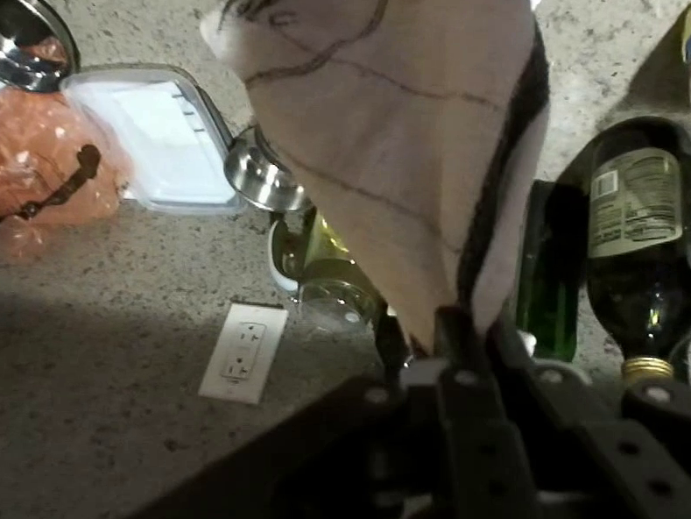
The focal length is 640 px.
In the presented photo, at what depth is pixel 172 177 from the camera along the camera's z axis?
30.79 inches

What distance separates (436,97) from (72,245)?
748mm

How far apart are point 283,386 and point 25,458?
272 millimetres

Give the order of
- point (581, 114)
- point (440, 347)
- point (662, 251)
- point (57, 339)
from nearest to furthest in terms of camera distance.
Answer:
point (440, 347) → point (662, 251) → point (581, 114) → point (57, 339)

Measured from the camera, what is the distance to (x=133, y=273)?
77.4 centimetres

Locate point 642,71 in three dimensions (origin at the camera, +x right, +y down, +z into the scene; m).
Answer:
(0.250, -0.158, 0.544)

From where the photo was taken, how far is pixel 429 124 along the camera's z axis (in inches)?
6.44

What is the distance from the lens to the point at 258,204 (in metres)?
0.727

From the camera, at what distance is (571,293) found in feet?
2.015

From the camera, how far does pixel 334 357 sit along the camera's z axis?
2.188 feet

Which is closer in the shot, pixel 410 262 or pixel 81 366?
pixel 410 262

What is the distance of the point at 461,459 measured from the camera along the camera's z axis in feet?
0.308

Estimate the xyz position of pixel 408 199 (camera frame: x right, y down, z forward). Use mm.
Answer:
(16, -15, 164)

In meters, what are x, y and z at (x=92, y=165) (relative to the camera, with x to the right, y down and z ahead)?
(-0.283, -0.105, 0.727)

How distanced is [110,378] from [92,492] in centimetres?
12.2

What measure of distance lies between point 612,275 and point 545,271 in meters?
0.113

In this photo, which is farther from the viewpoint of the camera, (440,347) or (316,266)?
(316,266)

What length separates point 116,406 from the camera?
26.46 inches

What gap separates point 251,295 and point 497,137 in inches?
23.42

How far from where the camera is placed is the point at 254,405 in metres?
0.648

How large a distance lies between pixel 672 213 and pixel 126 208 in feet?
2.081

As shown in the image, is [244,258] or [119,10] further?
[244,258]

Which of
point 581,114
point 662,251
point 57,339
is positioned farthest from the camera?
point 57,339
